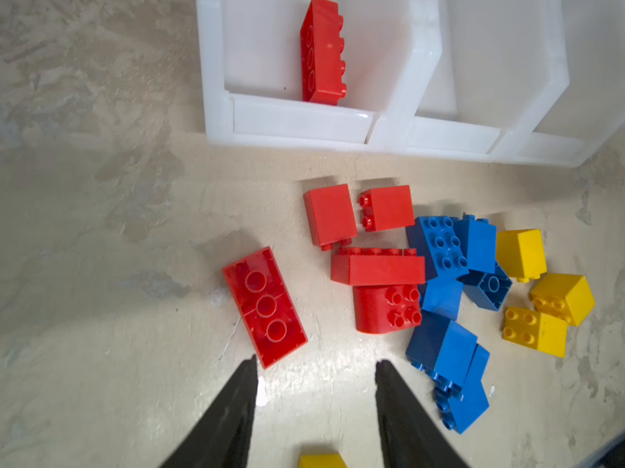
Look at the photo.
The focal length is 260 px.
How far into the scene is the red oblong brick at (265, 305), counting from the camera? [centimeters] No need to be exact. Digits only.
17

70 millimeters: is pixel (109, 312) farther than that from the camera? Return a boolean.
true

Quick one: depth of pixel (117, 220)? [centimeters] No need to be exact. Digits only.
16

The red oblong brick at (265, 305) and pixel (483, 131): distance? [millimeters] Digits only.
209

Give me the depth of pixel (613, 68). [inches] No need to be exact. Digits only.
9

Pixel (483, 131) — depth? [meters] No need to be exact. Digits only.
0.21

